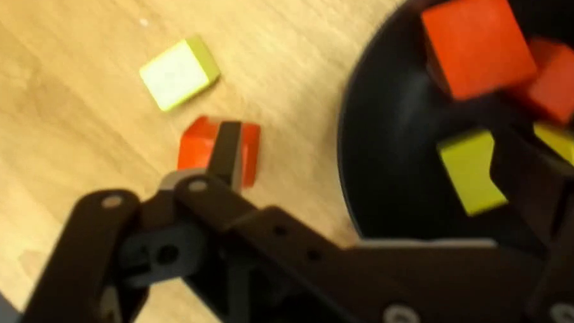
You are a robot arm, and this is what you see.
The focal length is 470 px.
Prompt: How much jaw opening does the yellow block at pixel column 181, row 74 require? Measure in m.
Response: Approximately 0.03 m

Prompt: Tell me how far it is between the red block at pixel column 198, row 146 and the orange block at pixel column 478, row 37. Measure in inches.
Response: Approximately 6 in

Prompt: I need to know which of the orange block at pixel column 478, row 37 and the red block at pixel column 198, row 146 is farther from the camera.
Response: The red block

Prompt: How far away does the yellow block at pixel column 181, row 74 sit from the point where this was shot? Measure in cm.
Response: Approximately 26 cm

